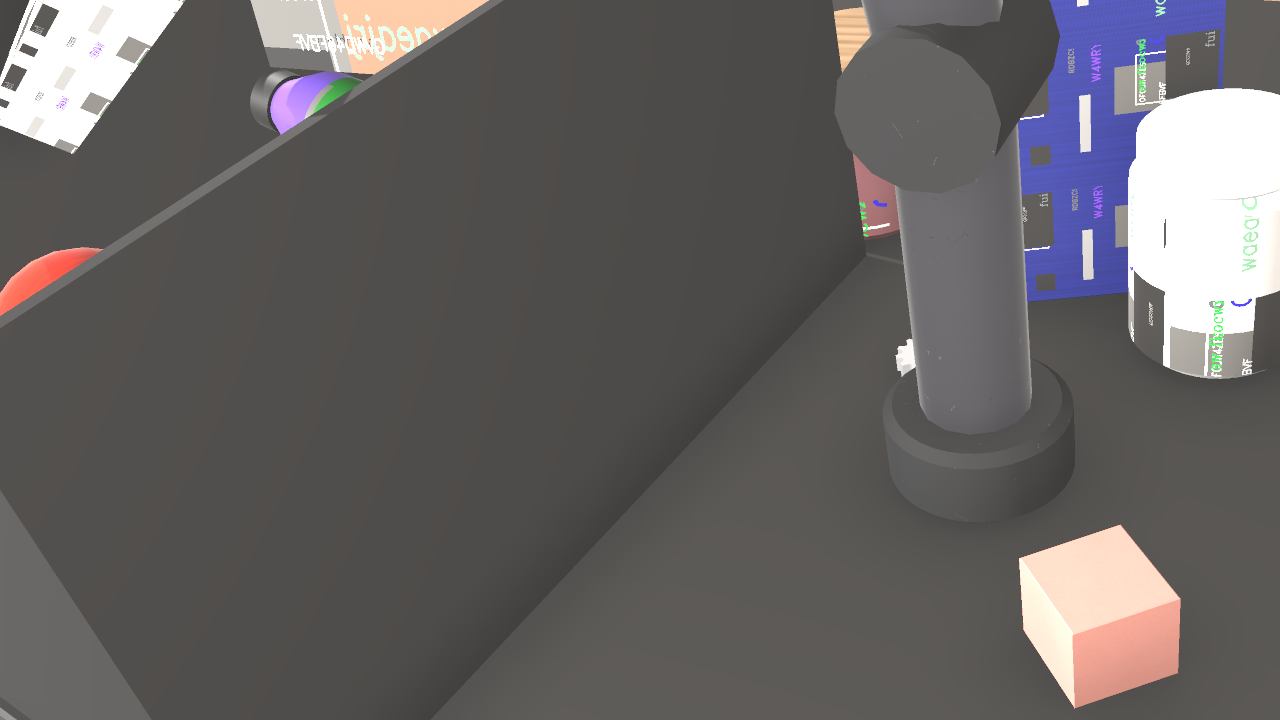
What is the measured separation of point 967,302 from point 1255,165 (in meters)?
0.122

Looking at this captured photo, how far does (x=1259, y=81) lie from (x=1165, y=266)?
0.266 m

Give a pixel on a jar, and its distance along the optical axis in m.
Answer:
(1207, 234), 0.506 m

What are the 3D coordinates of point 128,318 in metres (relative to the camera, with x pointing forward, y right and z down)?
(0.361, -0.136, -0.011)

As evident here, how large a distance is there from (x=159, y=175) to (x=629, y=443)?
0.994 ft

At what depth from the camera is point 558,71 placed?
0.470 metres

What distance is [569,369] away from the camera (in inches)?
20.14

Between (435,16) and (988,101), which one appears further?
(435,16)

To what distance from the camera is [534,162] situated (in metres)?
0.471

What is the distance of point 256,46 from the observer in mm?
715

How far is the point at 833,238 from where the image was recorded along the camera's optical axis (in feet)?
2.119

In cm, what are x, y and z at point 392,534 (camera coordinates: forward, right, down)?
(45.7, -8.4, 5.9)

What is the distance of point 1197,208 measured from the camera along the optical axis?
0.505 m

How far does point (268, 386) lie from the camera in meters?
0.402

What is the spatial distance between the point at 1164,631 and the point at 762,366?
0.237m

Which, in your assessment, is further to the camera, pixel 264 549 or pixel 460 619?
pixel 460 619

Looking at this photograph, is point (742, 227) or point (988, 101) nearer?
point (988, 101)

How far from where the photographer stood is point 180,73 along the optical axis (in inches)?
26.92
